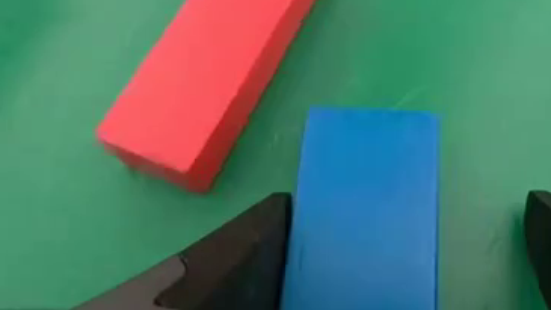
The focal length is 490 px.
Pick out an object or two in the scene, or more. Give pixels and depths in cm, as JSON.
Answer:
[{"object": "blue bar", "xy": [361, 254], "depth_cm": 8.8}, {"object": "red bar", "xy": [221, 46], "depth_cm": 10.9}]

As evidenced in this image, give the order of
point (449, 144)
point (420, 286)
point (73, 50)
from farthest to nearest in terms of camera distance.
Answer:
point (73, 50), point (449, 144), point (420, 286)

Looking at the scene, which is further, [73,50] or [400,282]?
[73,50]

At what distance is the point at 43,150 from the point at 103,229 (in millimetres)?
25

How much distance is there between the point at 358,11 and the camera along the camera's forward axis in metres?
0.123

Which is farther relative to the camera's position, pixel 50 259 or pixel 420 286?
pixel 50 259

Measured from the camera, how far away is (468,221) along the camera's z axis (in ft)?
0.325

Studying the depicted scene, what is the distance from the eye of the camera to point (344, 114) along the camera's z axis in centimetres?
9.9

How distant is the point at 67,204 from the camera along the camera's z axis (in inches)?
4.55

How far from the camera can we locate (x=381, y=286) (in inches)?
3.37

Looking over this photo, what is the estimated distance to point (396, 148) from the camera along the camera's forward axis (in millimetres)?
94

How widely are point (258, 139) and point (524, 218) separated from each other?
2.41 inches

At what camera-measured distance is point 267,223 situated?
3.53 inches

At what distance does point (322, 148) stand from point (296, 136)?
0.017 m

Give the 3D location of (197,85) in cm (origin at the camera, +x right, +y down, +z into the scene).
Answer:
(-1.6, -1.5, 10.7)

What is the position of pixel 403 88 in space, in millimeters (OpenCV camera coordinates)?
(31, -16, 113)

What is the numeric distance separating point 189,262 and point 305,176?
0.030m

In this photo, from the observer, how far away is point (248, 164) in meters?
0.112
